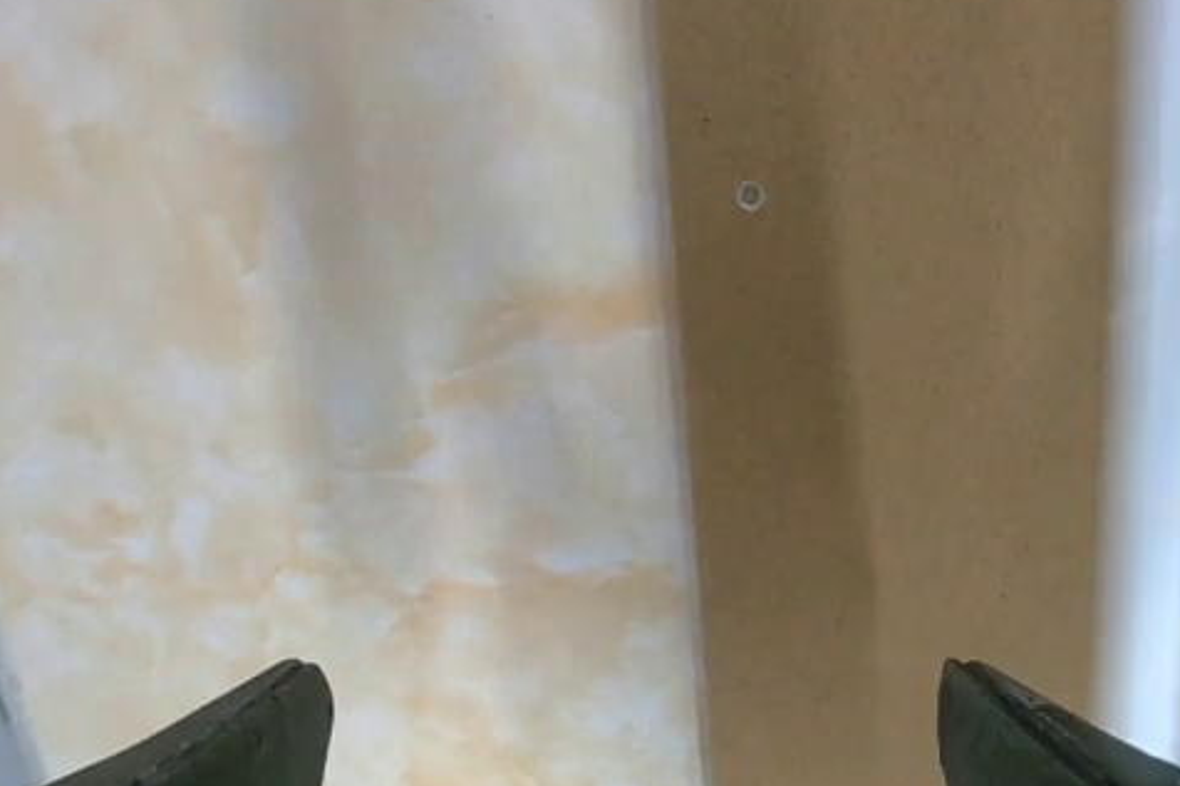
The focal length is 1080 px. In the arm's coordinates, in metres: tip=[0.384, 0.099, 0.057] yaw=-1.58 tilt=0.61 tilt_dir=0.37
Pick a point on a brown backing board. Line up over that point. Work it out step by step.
Brown backing board: pixel (886, 68)
Going straight down, the gripper lands at: (688, 583)
Error right in the picture: about 0.028 m
Error up in the picture: about 0.081 m
Picture right, in the arm's axes = (cos(yaw), sin(yaw)) = (cos(-1.58), sin(-1.58)) = (-0.009, -1.000)
Picture up, in the arm's axes = (-sin(yaw), cos(yaw)) = (1.000, -0.009)
Move = error right * picture right + error up * picture up = 0.028 * (-0.009, -1.000) + 0.081 * (1.000, -0.009) = (0.081, -0.029) m
Target = tip + move = (0.384, 0.099) + (0.081, -0.029) = (0.465, 0.070) m
Length of the move = sqrt(0.081^2 + (-0.029)^2) = 0.086 m
Lined up before moving (within 0.02 m)? 0.086 >= 0.02, so no
